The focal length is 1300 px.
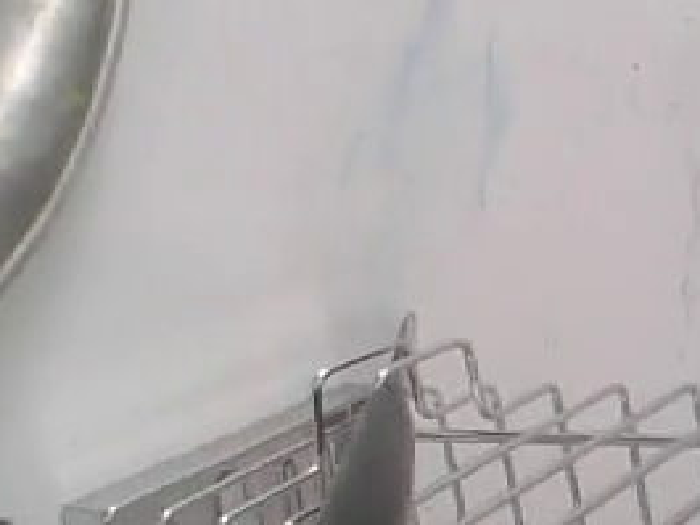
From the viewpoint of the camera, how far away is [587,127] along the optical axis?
1.512 ft

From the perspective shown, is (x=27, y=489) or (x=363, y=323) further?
(x=363, y=323)

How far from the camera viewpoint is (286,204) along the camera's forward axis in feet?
1.167

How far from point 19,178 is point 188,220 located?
2.05 inches

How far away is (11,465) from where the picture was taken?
28.8 cm

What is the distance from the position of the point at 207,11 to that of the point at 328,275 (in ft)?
0.258

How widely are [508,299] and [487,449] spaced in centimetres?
5.0

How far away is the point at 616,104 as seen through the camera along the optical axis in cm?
47.6

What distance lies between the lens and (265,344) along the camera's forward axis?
1.132ft

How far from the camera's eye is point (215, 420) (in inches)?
13.03

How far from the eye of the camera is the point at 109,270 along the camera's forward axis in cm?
31.2

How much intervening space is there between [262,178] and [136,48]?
0.162ft

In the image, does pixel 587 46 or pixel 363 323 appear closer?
pixel 363 323

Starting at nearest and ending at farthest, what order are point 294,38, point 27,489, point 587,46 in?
1. point 27,489
2. point 294,38
3. point 587,46

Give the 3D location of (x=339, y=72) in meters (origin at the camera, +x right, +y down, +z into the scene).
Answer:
(-0.003, -0.054, 0.376)

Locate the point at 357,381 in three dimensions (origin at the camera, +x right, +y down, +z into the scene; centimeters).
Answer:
(0.2, 3.4, 37.0)

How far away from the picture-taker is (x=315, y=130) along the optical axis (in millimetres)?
367

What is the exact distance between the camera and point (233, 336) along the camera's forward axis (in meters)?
0.338

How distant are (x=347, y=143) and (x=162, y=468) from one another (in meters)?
0.112

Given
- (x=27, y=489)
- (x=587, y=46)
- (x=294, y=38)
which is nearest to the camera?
(x=27, y=489)

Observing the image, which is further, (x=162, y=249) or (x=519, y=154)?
(x=519, y=154)

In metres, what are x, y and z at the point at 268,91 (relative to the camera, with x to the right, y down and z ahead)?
(-0.022, -0.046, 0.355)
